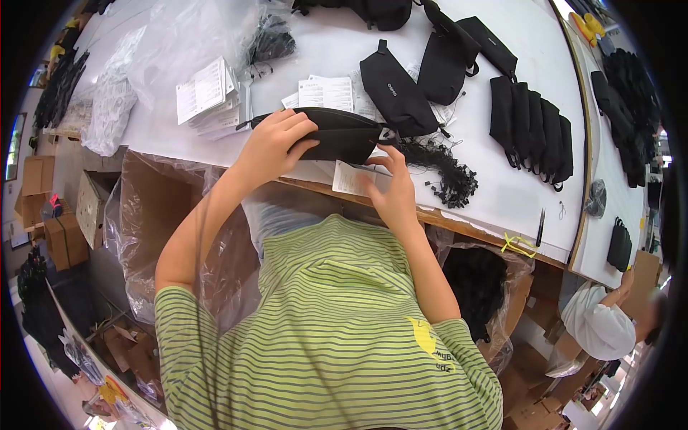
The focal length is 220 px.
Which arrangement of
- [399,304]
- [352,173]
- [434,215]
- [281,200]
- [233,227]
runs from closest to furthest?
[399,304] → [352,173] → [434,215] → [281,200] → [233,227]

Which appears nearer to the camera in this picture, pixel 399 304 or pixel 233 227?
pixel 399 304

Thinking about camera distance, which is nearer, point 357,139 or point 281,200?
point 357,139

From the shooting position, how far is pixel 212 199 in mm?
278

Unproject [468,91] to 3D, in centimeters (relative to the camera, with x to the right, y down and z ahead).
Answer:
(28.1, -28.0, 37.1)

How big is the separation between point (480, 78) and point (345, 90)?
1.087 ft

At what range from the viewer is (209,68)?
0.26 metres

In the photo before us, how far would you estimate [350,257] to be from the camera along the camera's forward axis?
345mm

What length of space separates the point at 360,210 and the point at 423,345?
12.97 inches

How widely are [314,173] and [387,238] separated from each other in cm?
19.1

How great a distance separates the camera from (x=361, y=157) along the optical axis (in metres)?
0.34

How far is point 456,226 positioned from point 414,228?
138 mm

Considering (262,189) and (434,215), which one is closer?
(434,215)

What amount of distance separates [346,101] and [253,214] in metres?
0.32

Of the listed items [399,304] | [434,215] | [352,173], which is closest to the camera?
[399,304]

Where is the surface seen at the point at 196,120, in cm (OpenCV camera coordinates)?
(-25.7, -17.3, 29.9)

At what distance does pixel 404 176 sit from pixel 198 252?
0.34 m

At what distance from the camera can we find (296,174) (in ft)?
1.30

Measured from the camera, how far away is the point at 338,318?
0.25 m

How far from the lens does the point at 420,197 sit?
405 mm

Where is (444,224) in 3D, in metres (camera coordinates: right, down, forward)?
(0.209, 0.012, 0.416)

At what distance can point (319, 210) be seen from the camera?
49.0 centimetres

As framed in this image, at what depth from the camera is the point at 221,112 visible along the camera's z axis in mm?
307
